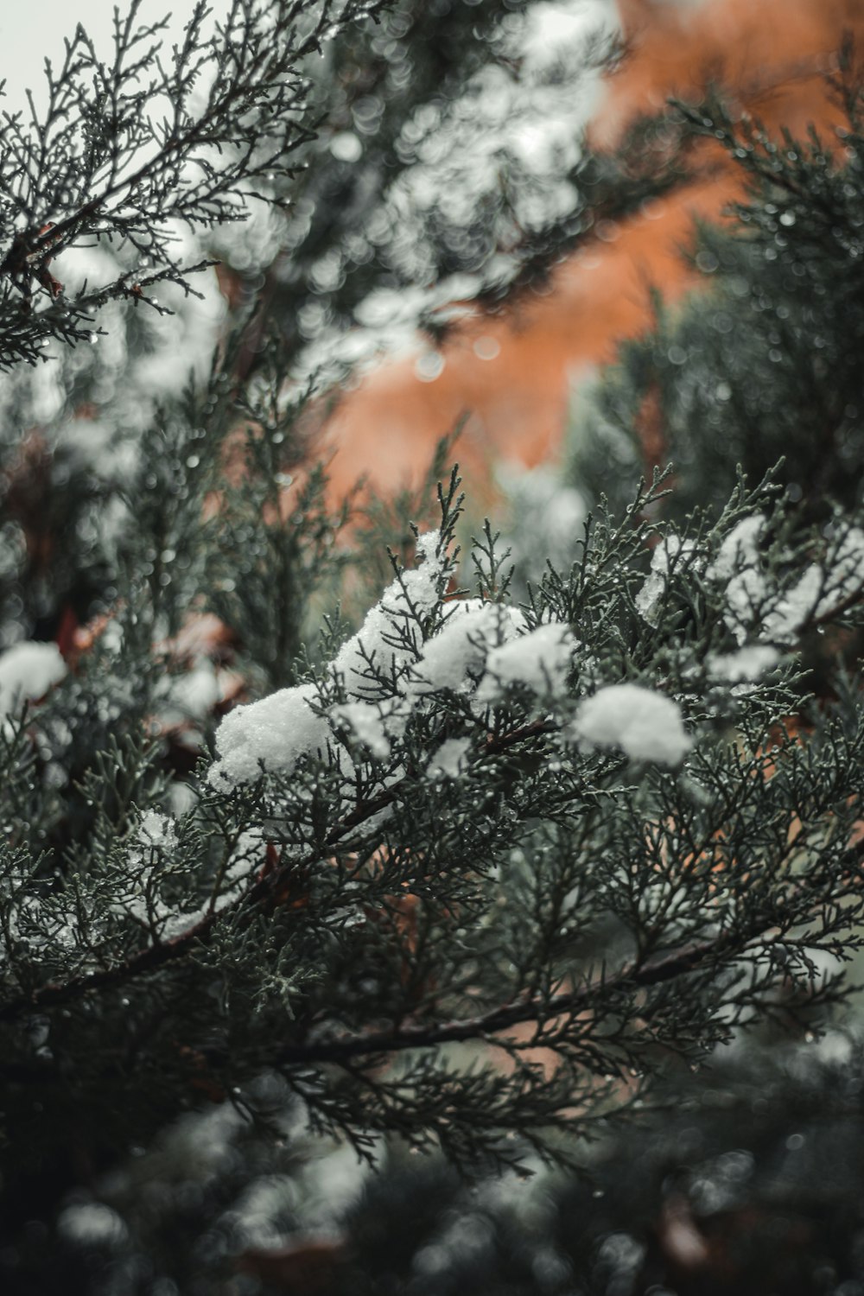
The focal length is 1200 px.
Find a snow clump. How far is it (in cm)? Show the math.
Position in the image: (632, 723)
Edge pixels: (576, 710), (692, 740)
Size in pixels = sqrt((692 - 576)^2 + (740 - 710)^2) = 120 px
True size: about 3.1 cm
Distance from the camera = focal length * true size / size in pixels = 1200 * 3.1 / 120 = 31.0 cm
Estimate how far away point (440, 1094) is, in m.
0.455
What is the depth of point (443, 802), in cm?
35.6
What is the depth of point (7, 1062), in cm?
45.0
